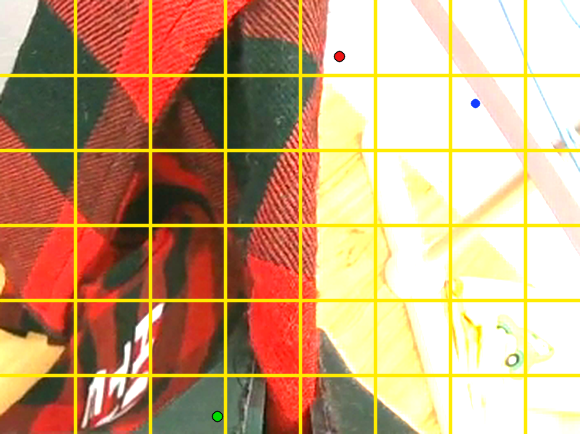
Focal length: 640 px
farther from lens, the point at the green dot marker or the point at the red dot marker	The point at the red dot marker.
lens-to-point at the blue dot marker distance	754 millimeters.
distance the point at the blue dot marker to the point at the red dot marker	197 millimeters.
